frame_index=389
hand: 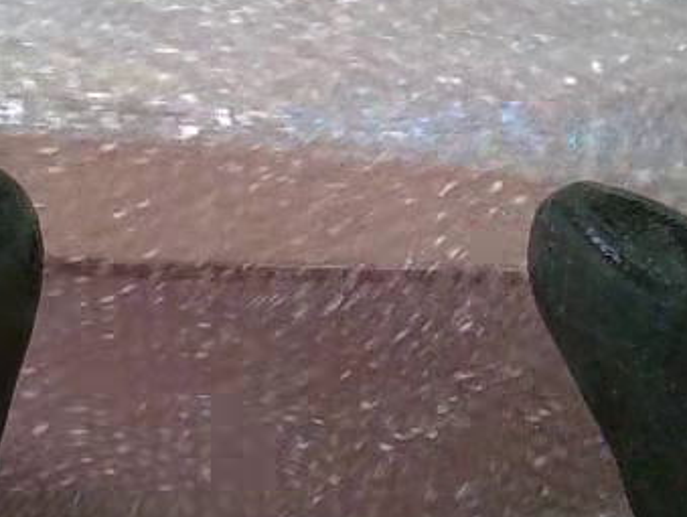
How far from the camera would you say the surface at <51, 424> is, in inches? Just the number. 14
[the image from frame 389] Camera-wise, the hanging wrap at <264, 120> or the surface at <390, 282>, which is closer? hanging wrap at <264, 120>
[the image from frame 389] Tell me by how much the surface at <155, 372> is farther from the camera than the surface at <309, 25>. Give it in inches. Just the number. 2
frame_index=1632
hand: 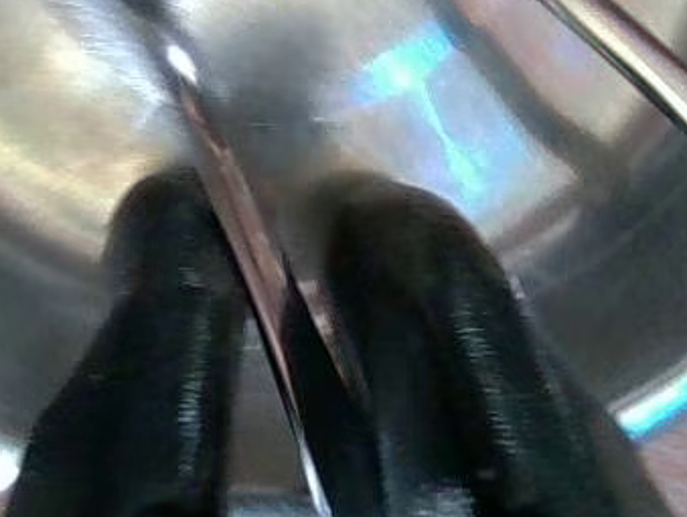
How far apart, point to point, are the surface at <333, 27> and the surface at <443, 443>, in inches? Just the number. 3
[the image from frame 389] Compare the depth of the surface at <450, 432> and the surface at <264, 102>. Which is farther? surface at <450, 432>
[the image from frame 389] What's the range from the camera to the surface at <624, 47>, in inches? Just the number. 12
